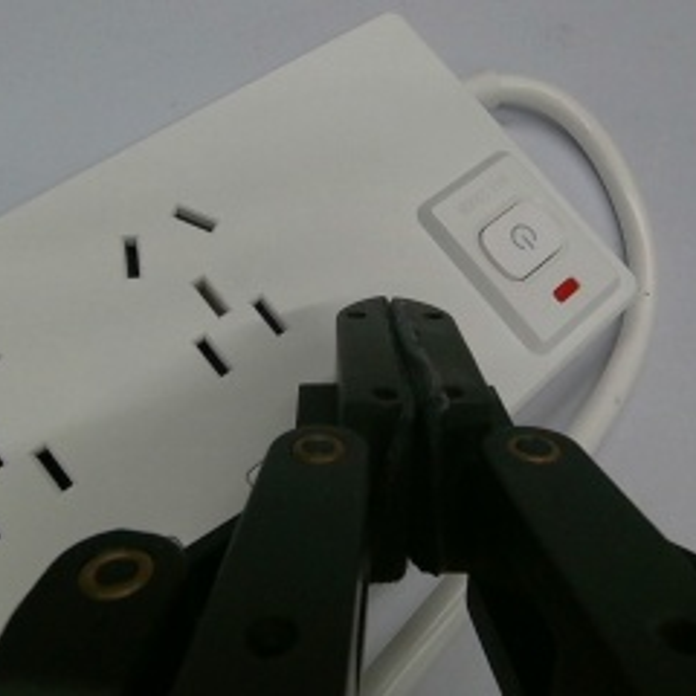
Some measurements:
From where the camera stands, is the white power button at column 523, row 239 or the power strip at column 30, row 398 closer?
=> It looks like the power strip is nearer.
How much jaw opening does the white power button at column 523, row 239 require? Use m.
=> That'd be about 0.012 m.
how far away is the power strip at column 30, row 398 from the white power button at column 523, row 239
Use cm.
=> Roughly 9.5 cm in a straight line.
